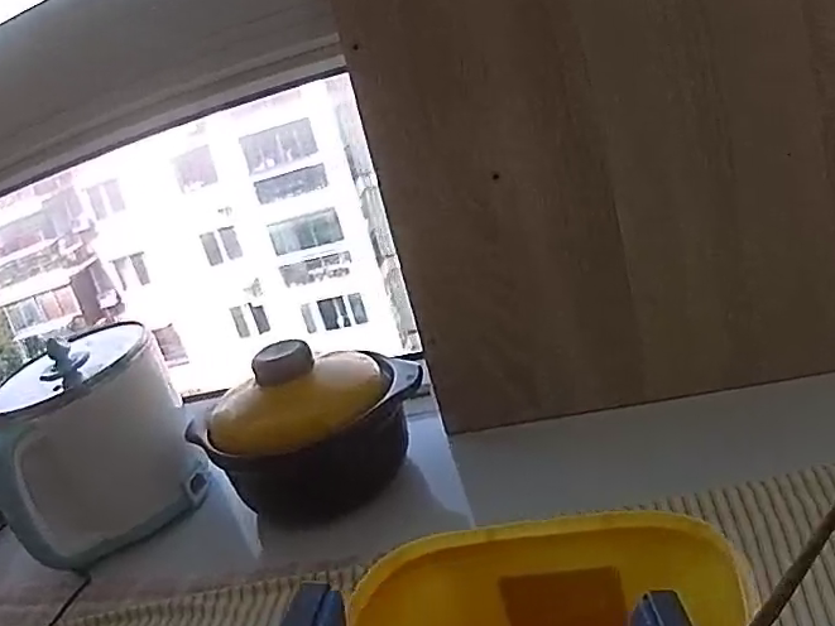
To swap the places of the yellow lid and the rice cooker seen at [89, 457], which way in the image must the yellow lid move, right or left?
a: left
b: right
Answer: a: left
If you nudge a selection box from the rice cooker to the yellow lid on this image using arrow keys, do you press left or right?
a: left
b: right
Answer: b: right
